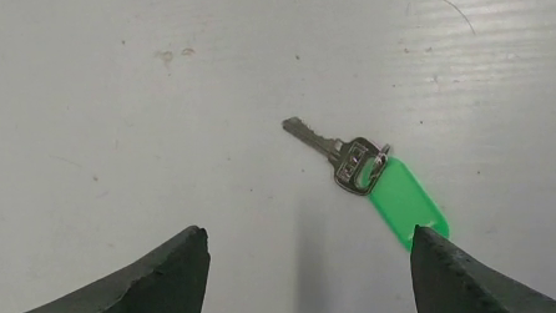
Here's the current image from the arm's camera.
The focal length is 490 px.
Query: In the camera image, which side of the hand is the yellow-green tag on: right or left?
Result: right
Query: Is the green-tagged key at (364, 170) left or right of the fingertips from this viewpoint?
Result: right
